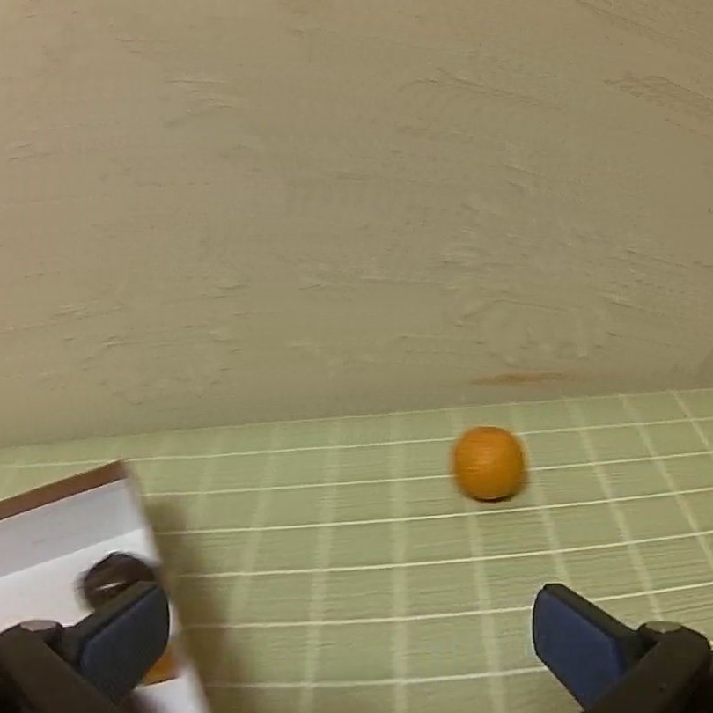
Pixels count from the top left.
Which side of the frame, left or right, is free of the smooth round orange at (489, 460)? Format: JSON
Answer:
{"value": "left"}
If you stood in front of the camera facing into its lens, which hand would be on the side of the smooth round orange at (489, 460): right or left? Format: JSON
Answer:
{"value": "left"}
